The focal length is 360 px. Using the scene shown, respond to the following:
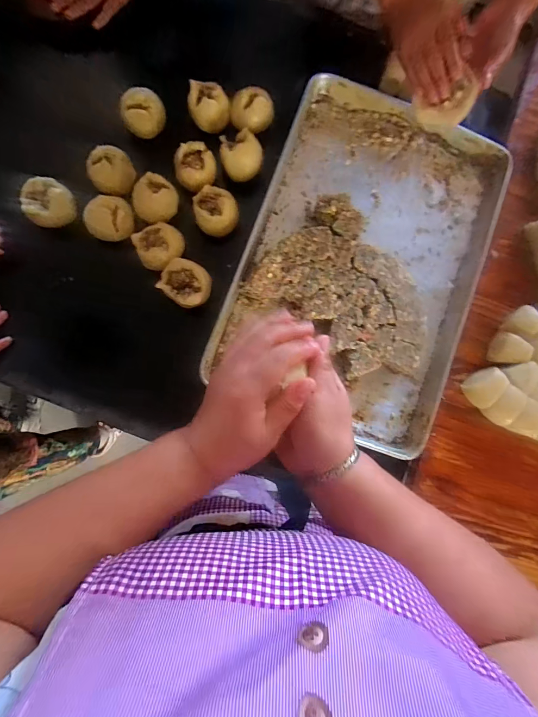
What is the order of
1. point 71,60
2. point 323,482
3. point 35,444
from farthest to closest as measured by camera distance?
point 35,444
point 71,60
point 323,482

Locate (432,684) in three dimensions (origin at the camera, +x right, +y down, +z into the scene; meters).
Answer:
(0.081, 0.161, 0.175)

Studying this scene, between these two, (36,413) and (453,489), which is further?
(36,413)

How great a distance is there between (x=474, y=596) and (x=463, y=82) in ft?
2.18

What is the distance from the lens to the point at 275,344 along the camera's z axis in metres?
0.30

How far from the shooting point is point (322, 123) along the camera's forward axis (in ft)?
2.27

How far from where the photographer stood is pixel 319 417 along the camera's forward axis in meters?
0.30

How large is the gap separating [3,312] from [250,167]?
0.49m

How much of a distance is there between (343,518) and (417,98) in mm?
635

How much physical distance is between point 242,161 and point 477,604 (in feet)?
2.22

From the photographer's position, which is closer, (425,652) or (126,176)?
(425,652)

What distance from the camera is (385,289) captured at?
61.3 centimetres

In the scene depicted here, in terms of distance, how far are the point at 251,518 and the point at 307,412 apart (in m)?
0.16

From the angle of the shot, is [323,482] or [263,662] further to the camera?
[323,482]

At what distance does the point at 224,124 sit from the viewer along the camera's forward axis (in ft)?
2.12

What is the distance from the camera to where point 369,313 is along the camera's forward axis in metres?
0.61

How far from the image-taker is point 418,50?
0.53m

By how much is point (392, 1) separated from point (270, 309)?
19.86 inches

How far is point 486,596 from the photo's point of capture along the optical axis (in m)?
0.28

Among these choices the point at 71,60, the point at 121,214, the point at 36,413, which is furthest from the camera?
the point at 36,413

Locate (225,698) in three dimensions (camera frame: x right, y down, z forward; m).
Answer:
(-0.020, 0.156, 0.163)

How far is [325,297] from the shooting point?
606 millimetres

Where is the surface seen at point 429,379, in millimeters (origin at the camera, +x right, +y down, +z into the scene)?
(292, 38, 648)
